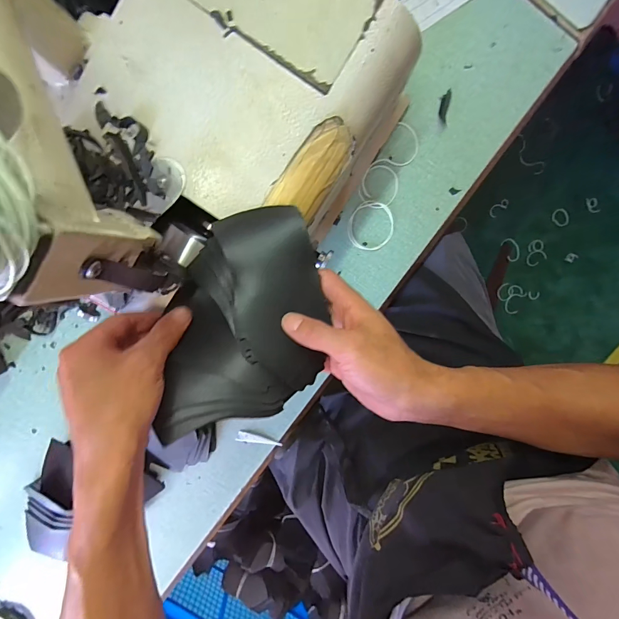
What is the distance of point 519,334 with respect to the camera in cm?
140.2

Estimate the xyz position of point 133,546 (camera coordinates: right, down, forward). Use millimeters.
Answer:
(-123, 165, 244)

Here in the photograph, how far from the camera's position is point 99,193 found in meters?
0.291

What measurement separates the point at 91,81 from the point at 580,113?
1638 millimetres

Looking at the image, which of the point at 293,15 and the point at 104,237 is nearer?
the point at 104,237

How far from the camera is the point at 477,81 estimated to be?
0.427m

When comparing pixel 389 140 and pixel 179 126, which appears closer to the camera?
pixel 179 126

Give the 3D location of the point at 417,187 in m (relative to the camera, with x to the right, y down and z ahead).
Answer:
(0.136, -0.155, 0.443)

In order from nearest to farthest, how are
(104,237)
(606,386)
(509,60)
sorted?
(104,237) < (606,386) < (509,60)

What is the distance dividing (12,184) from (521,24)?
56.0 centimetres

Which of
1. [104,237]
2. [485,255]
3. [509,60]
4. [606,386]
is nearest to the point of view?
[104,237]

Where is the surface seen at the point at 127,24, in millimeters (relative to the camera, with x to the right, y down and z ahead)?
(-147, -231, 284)

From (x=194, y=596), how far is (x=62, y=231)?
3.673ft

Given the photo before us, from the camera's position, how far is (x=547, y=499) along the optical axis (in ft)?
0.903

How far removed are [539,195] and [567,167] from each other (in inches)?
5.56

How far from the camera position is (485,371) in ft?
0.868

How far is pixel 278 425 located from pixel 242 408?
20.8 centimetres

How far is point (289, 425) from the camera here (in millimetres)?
476

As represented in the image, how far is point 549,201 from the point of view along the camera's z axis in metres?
1.375

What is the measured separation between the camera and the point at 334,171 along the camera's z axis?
30.8cm

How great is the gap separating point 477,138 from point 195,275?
0.381 metres

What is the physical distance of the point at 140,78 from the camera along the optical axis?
288 mm

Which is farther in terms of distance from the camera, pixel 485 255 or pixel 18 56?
pixel 485 255
